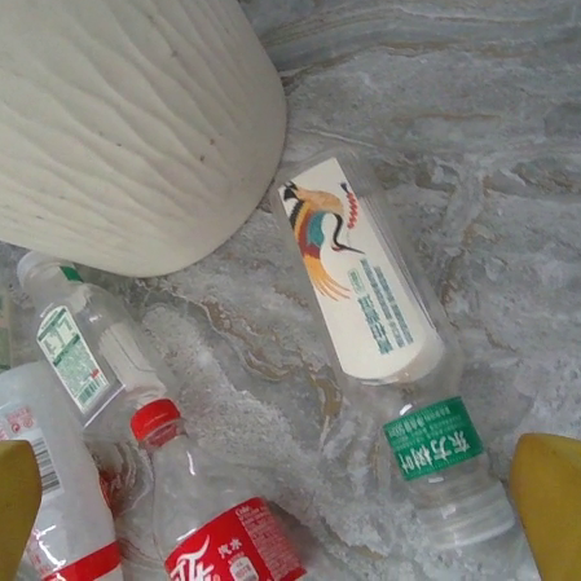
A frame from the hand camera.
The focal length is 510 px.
The red-capped cola bottle located at [224, 536] is the target. How far do I shift sideways and vertically to align?
(a) left by 2.4 centimeters; down by 15.4 centimeters (b) right by 2.4 centimeters; up by 15.4 centimeters (c) left by 2.4 centimeters; up by 15.4 centimeters (d) right by 2.4 centimeters; down by 15.4 centimeters
-> (a) left by 2.4 centimeters; down by 15.4 centimeters
How far should the end effector advance along its axis to be level with the red-capped cola bottle located at [224, 536]?
(a) 10.1 centimeters (b) 25.7 centimeters (c) 16.1 centimeters (d) 6.3 centimeters
-> (a) 10.1 centimeters
State the lateral offset of the cream-labelled bottle located at [366, 284] with respect to the gripper tips.
(a) right by 4.6 centimeters (b) left by 4.6 centimeters
-> (a) right by 4.6 centimeters
